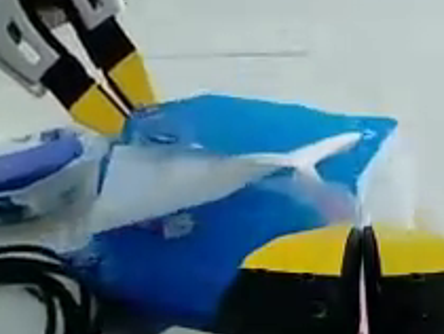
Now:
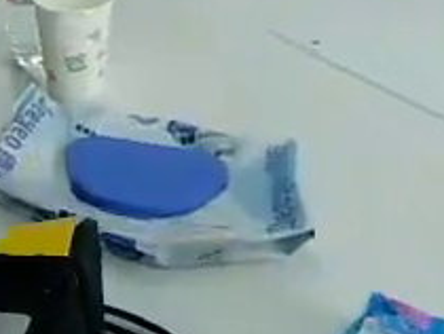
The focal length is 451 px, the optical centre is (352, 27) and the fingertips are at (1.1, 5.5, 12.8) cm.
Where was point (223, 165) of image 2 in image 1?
[78, 142]
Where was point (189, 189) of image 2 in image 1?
[50, 162]
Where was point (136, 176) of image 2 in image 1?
[12, 168]
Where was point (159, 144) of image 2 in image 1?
[31, 148]
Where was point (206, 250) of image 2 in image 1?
[64, 190]
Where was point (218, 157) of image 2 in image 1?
[75, 138]
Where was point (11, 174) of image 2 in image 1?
out of view
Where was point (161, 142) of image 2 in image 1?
[33, 146]
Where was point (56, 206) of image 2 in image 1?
out of view
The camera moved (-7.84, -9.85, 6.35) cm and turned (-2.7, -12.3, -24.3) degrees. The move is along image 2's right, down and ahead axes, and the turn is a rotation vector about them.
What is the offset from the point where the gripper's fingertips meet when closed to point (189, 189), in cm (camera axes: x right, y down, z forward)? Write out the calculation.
Match in image 1: (50, 162)
Lens distortion: too large to triangulate
Depth ≈ 24.4 cm
Right of the camera ≈ -9.7 cm
Down from the camera ≈ 9.7 cm
Offset = (right, down, depth) - fingertips = (-9.7, 9.7, 24.4) - (1.1, 5.5, 12.8) = (-10.8, 4.2, 11.6) cm
Between the fingers? no
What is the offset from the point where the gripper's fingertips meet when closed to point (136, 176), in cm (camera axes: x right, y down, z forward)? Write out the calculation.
Match in image 1: (12, 168)
Lens distortion: too large to triangulate
Depth ≈ 24.0 cm
Right of the camera ≈ -13.1 cm
Down from the camera ≈ 9.1 cm
Offset = (right, down, depth) - fingertips = (-13.1, 9.1, 24.0) - (1.1, 5.5, 12.8) = (-14.2, 3.6, 11.2) cm
Between the fingers? no
